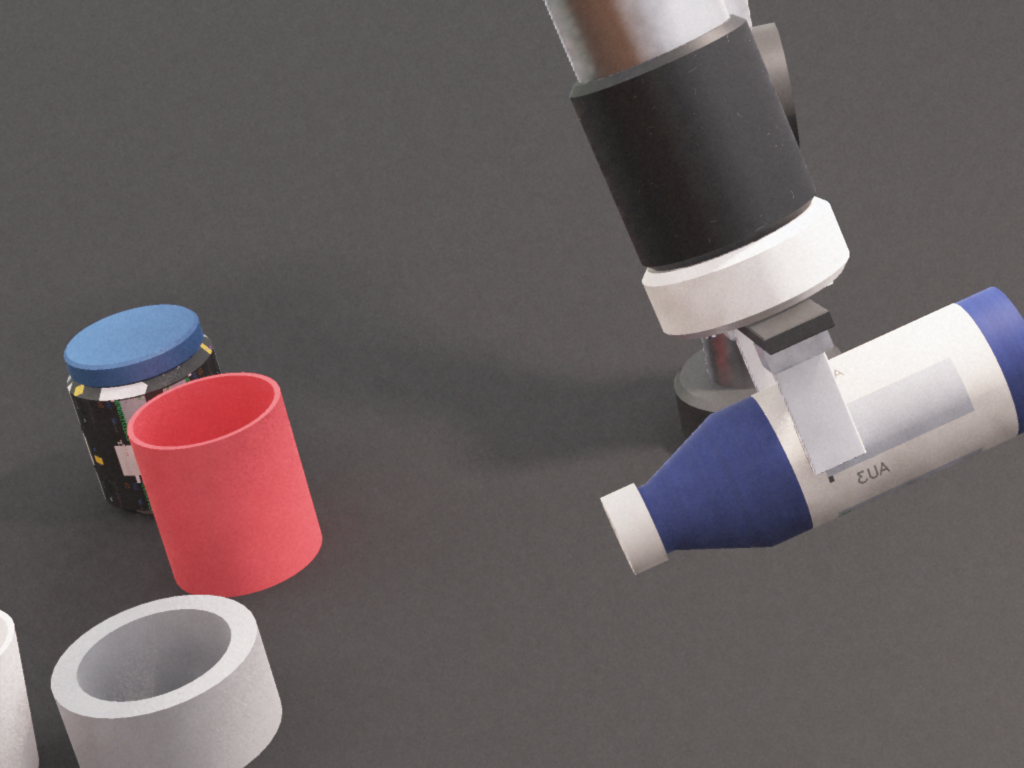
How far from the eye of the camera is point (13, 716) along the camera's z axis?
98.9 cm

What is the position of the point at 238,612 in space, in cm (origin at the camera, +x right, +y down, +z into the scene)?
(-13.3, 11.1, 101.6)

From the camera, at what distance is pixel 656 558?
73.7 cm

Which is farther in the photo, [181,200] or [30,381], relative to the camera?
[181,200]

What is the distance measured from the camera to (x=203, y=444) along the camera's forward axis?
1.086m

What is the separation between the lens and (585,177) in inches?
62.13

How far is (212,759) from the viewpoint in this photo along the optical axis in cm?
97.2

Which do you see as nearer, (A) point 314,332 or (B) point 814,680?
(B) point 814,680

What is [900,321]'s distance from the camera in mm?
1256

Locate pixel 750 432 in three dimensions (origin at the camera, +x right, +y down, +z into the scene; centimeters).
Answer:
(8.3, 1.7, 72.5)

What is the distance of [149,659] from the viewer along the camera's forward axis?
1.041 metres

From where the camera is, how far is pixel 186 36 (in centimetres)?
218.0

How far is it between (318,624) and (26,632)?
0.174 m

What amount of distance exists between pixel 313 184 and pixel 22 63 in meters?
0.665

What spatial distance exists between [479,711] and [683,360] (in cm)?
35.2

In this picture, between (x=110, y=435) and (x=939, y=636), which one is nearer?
(x=939, y=636)

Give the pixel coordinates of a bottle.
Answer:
[896, 412]

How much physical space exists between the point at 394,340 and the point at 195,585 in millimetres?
302
